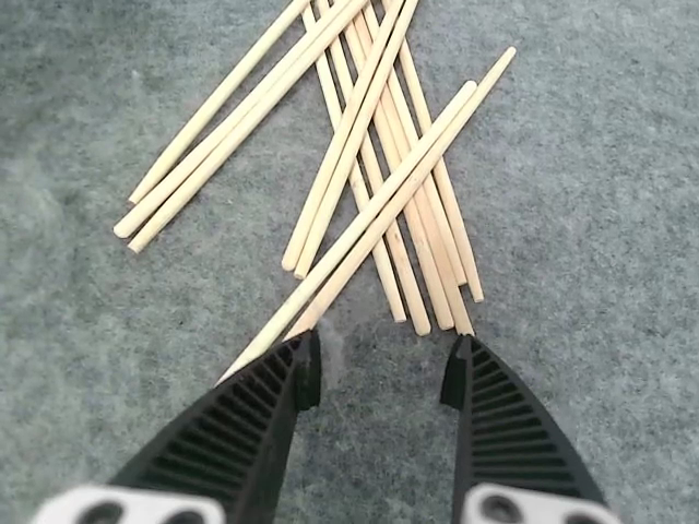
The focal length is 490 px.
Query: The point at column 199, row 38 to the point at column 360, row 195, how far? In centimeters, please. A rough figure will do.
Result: Roughly 10cm in a straight line.
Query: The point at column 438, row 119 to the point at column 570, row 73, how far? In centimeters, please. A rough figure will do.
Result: Roughly 8cm in a straight line.
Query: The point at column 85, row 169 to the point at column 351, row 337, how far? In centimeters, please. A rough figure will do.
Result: Roughly 12cm in a straight line.
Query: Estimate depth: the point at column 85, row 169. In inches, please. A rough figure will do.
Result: About 7in.
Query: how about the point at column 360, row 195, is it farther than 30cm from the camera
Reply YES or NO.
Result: NO.
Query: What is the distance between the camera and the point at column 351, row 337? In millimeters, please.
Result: It's about 176mm away.
